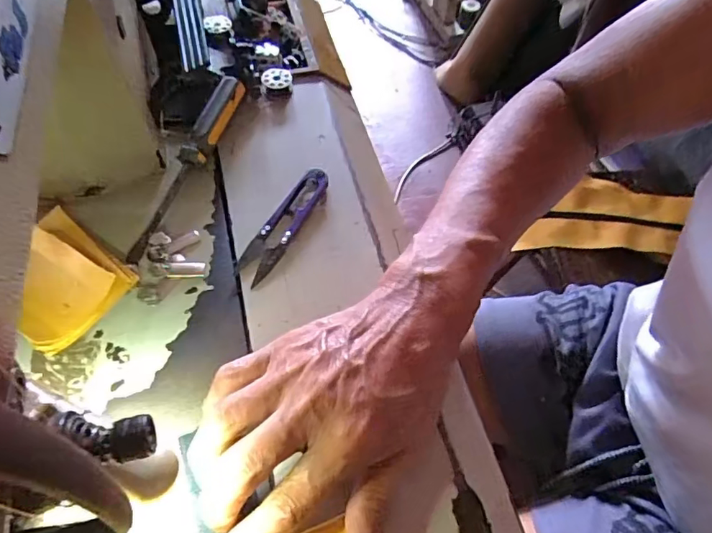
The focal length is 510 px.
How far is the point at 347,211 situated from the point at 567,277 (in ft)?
1.49

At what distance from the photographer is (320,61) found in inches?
18.35

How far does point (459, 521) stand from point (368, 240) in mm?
180

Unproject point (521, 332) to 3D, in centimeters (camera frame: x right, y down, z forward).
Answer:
(16.0, 6.5, 49.6)

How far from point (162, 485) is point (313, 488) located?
76 millimetres

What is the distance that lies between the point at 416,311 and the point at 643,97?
0.21 meters

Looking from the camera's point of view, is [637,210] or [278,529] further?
[637,210]

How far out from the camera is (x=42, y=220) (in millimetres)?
337

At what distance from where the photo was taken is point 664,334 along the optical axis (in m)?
0.35

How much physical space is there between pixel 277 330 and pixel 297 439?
0.306ft

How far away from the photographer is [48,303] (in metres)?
0.31

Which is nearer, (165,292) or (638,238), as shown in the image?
(165,292)

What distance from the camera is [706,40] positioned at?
298 millimetres

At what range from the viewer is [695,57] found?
30.5 cm

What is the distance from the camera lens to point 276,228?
34.8 cm

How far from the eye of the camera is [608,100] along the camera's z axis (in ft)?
1.10

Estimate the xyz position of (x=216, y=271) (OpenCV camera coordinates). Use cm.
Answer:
(-9.0, 0.3, 33.2)

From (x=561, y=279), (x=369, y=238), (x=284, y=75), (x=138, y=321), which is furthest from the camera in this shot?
(x=561, y=279)

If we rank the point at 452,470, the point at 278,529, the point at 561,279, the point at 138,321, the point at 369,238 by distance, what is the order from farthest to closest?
the point at 561,279 → the point at 369,238 → the point at 138,321 → the point at 452,470 → the point at 278,529

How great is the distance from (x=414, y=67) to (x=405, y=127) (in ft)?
0.90

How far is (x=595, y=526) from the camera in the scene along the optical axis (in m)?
0.40

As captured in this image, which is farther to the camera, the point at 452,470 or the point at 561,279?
the point at 561,279

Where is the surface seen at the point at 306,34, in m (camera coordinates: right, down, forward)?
(-0.046, -0.215, 0.475)
